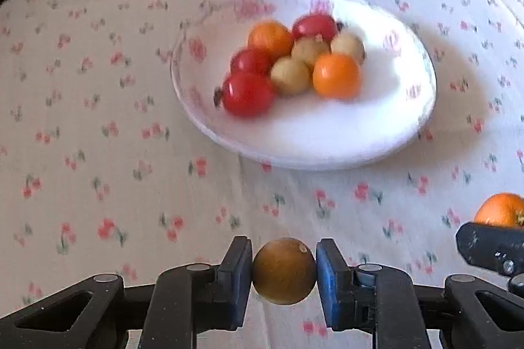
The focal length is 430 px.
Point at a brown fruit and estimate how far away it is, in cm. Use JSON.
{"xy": [283, 265], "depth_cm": 13.6}
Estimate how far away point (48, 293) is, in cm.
20.6
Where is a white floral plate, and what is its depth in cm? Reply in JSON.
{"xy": [308, 132], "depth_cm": 28.2}
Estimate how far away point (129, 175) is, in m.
0.257
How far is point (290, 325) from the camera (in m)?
0.214
